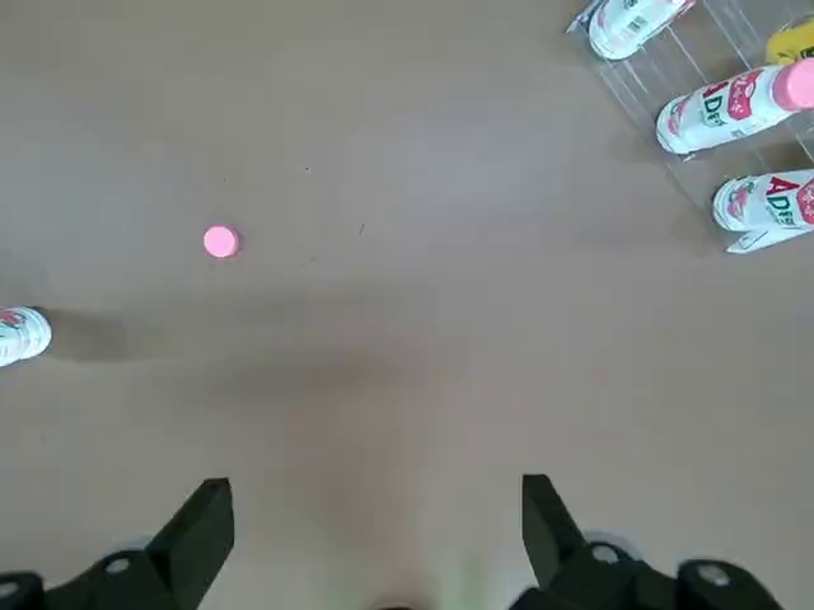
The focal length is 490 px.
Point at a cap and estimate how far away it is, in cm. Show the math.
Pixel: (219, 242)
Opposite edges: (208, 229), (233, 253)
Span in pixels = sqrt((233 - 208)**2 + (253 - 229)**2) = 35 px
Physical span ~ 4.3 cm
Depth = focal length * physical span / span in pixels = 490 * 4.3 / 35 = 60.2 cm
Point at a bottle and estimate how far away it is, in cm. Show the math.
Pixel: (19, 334)
Opposite edges: (26, 306), (26, 359)
Span in pixels = 359 - 306 = 53 px
Physical span ~ 6.7 cm
Depth = focal length * physical span / span in pixels = 490 * 6.7 / 53 = 61.9 cm
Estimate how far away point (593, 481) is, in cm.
67.7
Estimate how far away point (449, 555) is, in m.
0.697
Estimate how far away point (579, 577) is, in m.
0.090
